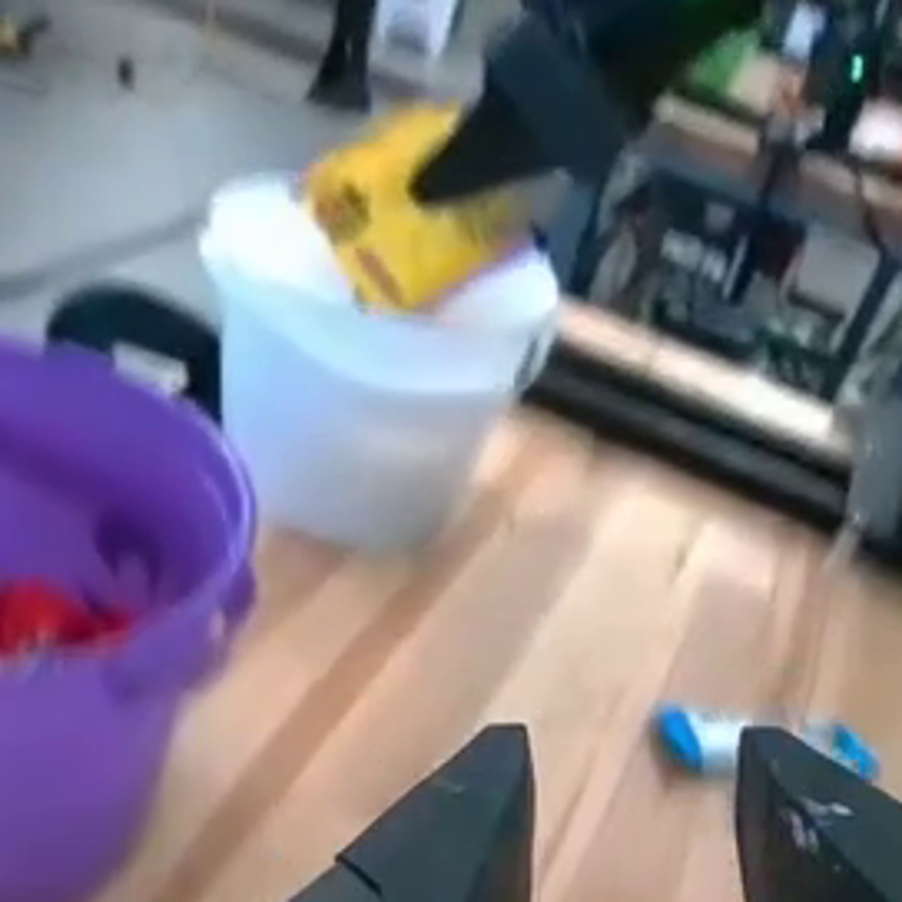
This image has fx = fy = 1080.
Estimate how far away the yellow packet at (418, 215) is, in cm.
42.3
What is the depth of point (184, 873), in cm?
32.2
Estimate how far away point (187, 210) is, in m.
2.999
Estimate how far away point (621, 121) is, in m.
0.334
